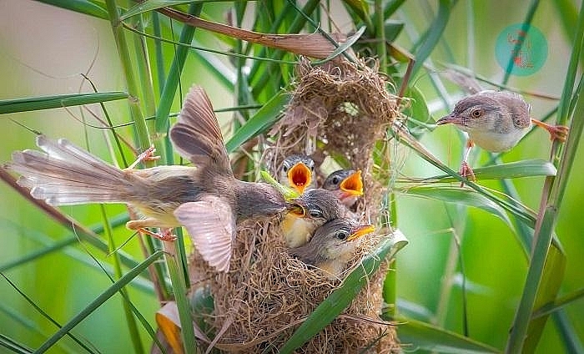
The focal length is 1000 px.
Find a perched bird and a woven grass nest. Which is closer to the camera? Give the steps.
Perched bird: at (161, 184), depth ~ 44.2 cm
Woven grass nest: at (263, 250), depth ~ 53.1 cm
Comparison: 44.2 < 53.1
Closer to the camera: perched bird
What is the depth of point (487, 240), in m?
0.678
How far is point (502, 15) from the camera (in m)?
0.642
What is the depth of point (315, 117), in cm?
57.0
